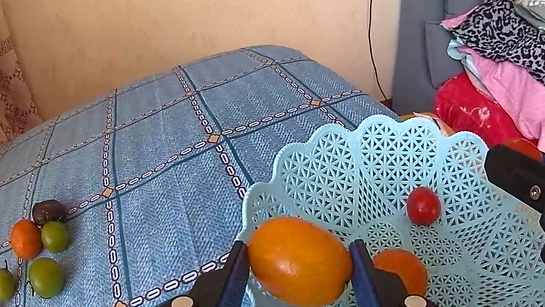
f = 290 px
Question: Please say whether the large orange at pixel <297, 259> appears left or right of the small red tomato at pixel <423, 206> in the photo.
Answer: Left

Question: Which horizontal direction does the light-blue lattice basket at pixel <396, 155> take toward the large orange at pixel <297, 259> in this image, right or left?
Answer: Left

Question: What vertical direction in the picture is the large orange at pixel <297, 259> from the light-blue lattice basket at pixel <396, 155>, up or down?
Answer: Down

